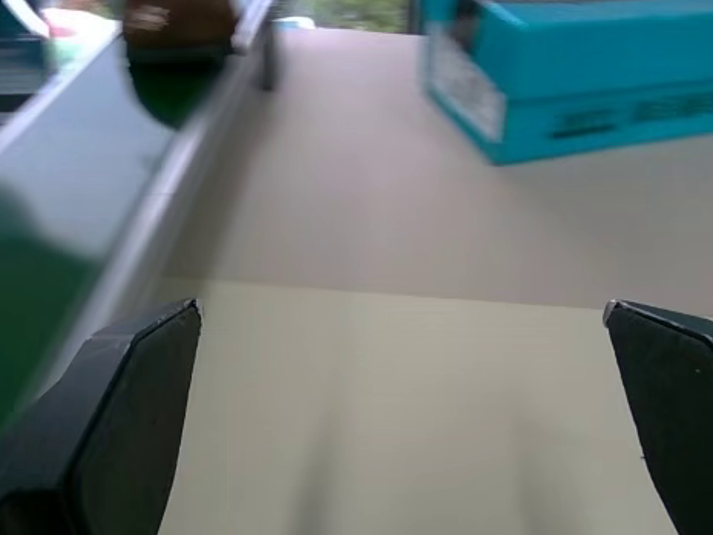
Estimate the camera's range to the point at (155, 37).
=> 14.6 inches
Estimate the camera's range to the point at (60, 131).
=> 12.2 inches
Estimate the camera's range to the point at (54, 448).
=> 2.4 inches
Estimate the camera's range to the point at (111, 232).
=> 9.4 inches
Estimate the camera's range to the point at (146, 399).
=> 3.0 inches
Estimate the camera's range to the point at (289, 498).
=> 7.8 inches
